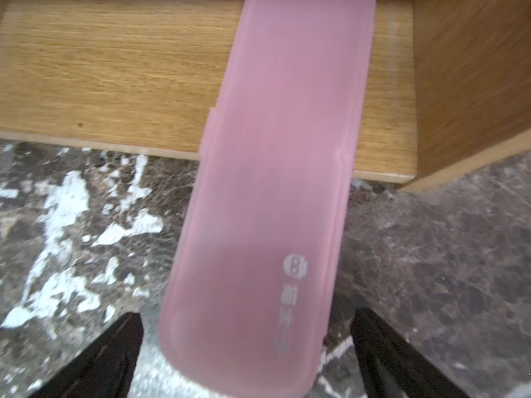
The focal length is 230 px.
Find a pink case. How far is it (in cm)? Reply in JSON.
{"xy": [275, 168], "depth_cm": 11.2}
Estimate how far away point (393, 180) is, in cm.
13.1
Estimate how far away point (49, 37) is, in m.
0.17
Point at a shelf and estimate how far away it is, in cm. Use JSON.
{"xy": [103, 73], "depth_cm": 15.7}
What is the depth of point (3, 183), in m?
0.17
